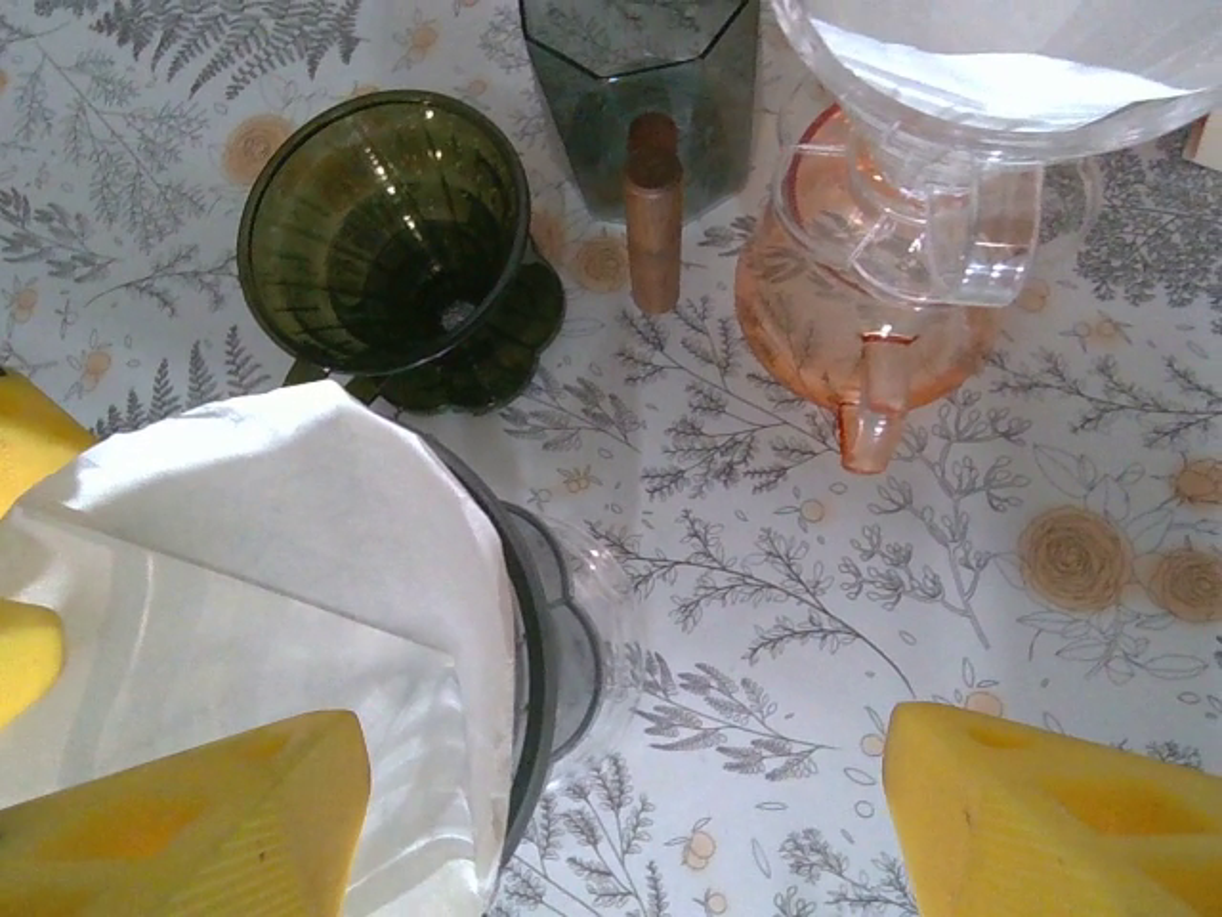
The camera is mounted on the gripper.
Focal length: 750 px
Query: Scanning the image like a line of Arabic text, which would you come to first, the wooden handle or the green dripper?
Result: The wooden handle.
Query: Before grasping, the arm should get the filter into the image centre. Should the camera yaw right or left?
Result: Left.
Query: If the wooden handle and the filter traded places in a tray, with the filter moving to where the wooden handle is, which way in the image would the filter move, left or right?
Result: Right.
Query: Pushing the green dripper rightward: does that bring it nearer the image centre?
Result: Yes.
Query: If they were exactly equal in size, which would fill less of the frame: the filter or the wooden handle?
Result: The wooden handle.
